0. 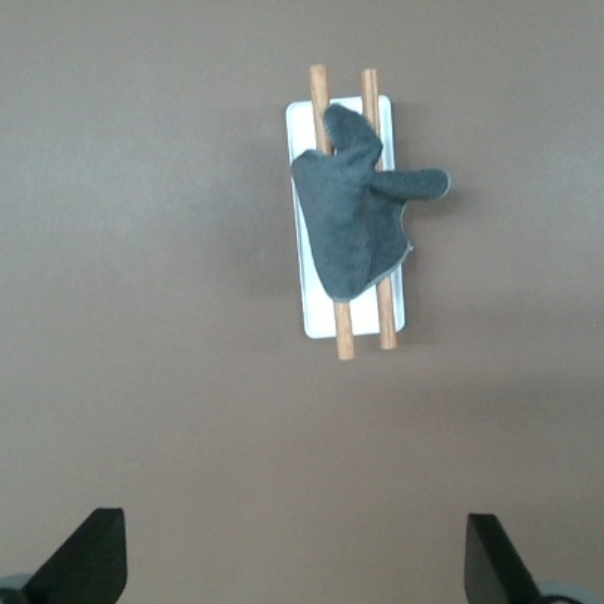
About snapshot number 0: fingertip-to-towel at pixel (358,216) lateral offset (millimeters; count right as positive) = +28
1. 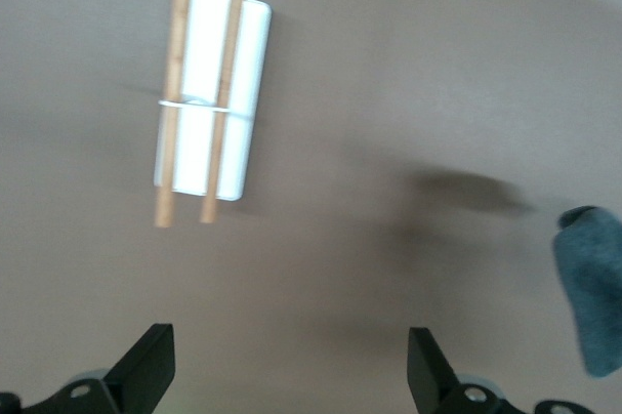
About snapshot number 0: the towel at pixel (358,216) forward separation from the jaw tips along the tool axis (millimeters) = 279
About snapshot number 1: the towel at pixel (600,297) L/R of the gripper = right
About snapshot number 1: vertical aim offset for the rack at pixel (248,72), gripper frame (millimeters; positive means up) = +185
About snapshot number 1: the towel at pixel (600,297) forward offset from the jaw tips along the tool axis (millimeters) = 198
